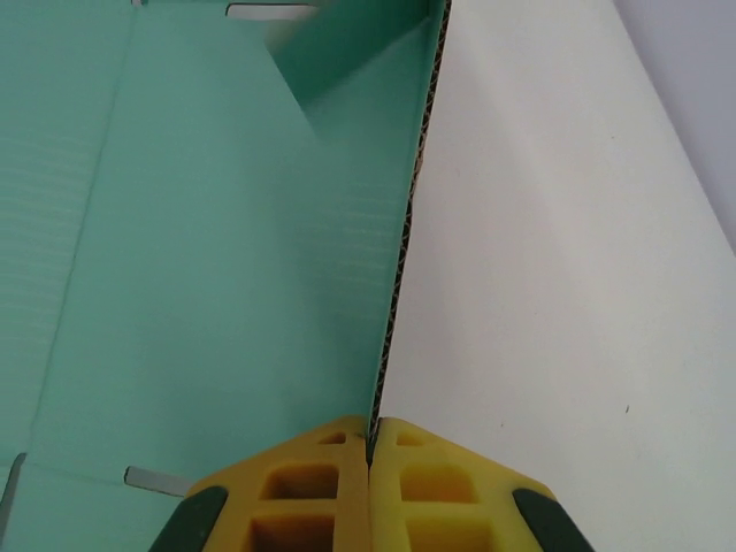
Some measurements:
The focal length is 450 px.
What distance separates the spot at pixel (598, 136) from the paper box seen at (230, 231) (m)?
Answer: Just about 0.303 metres.
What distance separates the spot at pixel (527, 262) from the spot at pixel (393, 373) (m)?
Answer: Just about 0.118 metres.
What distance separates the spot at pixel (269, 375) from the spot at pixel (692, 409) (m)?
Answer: Just about 0.320 metres.
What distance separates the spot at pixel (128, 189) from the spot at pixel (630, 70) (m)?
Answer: Just about 0.427 metres.
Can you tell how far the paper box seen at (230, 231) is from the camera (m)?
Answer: Roughly 0.174 metres from the viewpoint.
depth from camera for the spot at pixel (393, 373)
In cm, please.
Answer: The spot at pixel (393, 373) sits about 20.9 centimetres away.
